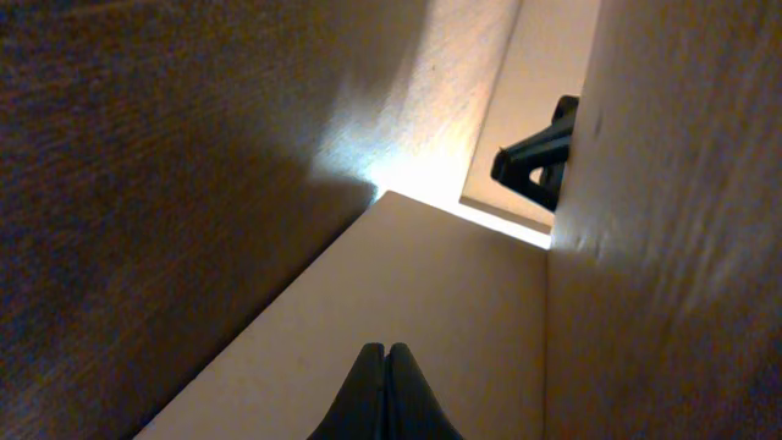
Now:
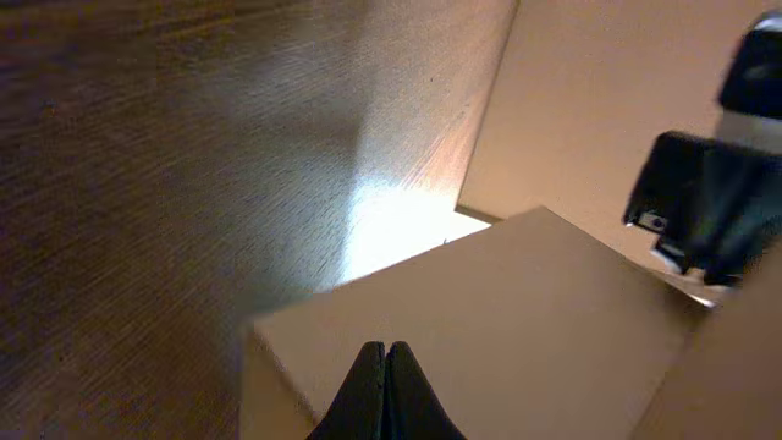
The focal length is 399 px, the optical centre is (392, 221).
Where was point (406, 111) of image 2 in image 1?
[405, 102]
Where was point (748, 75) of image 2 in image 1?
moved
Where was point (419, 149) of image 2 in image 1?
[420, 142]
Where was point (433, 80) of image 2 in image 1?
[435, 68]
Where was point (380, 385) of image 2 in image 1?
on the gripper
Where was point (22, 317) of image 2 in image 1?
on the gripper
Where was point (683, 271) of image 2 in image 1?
moved
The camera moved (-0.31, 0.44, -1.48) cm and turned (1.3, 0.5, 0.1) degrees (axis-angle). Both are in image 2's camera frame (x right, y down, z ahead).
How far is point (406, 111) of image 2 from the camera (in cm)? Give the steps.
Match in image 1: (405, 102)
Lens distortion: small
Corrected for the turn = (405, 102) rotated by (-1.3, -0.5, -0.1) degrees = (401, 112)
Disparity in x = 401 - 406 = -5 px, too small to triangulate
Depth: about 23.9 cm
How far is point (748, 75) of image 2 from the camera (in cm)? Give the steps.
Match in image 1: it moved, so can't triangulate
Depth: about 18.7 cm
